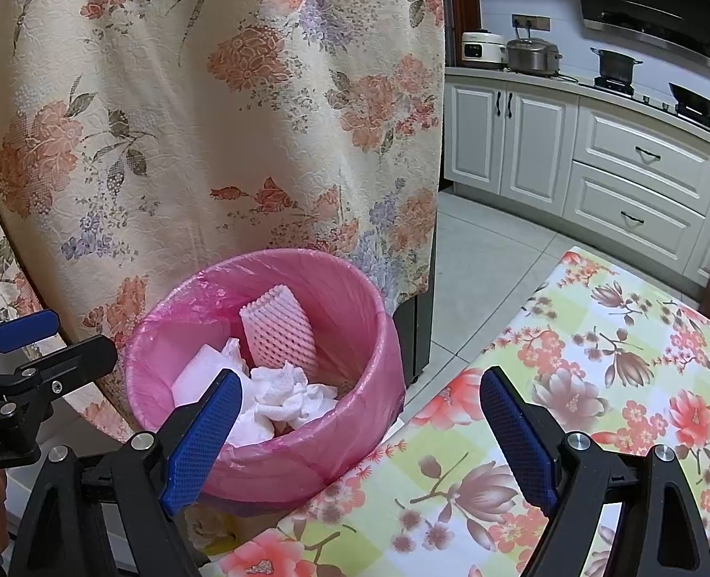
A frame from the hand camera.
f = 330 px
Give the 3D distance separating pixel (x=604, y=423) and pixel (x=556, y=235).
Roughly 160.2 centimetres in a straight line.
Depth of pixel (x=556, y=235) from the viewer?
Estimated at 152.3 centimetres.
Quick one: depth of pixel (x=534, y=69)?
Roughly 122.5 centimetres from the viewpoint.
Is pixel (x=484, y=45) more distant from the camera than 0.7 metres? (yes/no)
Yes.
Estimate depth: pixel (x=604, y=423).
Close to 22.1 centimetres.
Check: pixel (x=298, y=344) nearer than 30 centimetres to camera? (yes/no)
No.
